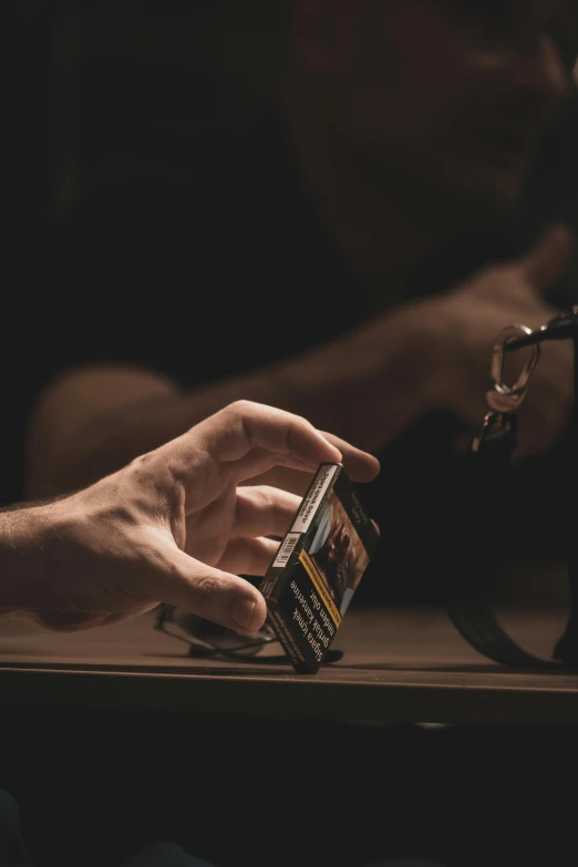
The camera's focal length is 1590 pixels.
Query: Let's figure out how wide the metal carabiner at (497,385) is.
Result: I'd say 0.7in.
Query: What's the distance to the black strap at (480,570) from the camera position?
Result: About 28.7in.
